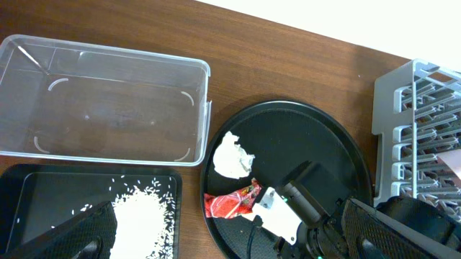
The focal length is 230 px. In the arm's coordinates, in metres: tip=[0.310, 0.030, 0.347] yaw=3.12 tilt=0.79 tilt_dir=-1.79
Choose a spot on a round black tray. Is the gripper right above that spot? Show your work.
Round black tray: pixel (290, 134)
Going straight down, the gripper lands at: (193, 206)
Error right in the image ~ 0.201 m
Error up in the image ~ 0.153 m
Image right, in the arm's axes = (cos(yaw), sin(yaw)) = (cos(3.12), sin(3.12)) = (-1.000, 0.022)
Image up, in the arm's axes = (-sin(yaw), cos(yaw)) = (-0.022, -1.000)
Move = error right * image right + error up * image up = 0.201 * (-1.000, 0.022) + 0.153 * (-0.022, -1.000) = (-0.204, -0.149) m
New position = tip + move = (0.310, 0.030) + (-0.204, -0.149) = (0.106, -0.119) m
Length of the move = sqrt((-0.204)**2 + (-0.149)**2) = 0.253 m
Lined up (within 0.02 m)? 0.253 >= 0.02, so no
